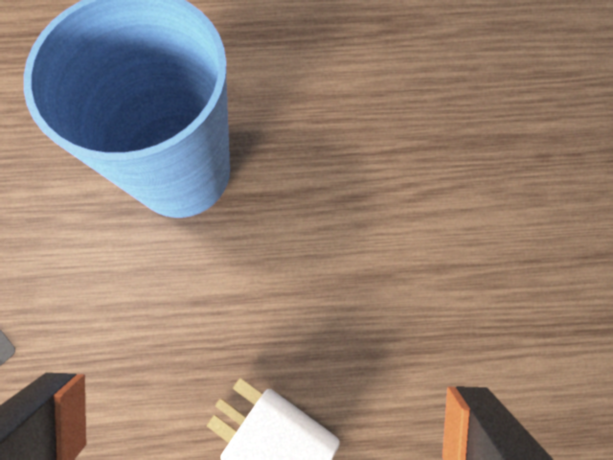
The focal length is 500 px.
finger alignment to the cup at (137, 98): left 8.1cm, then up 11.2cm
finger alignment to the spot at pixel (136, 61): left 7.5cm, then up 12.7cm
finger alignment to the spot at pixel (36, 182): left 15.2cm, then up 6.5cm
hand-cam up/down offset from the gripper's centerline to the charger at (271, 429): down 4.6cm
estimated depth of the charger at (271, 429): 23.1cm
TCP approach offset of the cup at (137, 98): 14.0cm
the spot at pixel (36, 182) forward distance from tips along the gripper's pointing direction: 16.3cm
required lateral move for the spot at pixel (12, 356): left
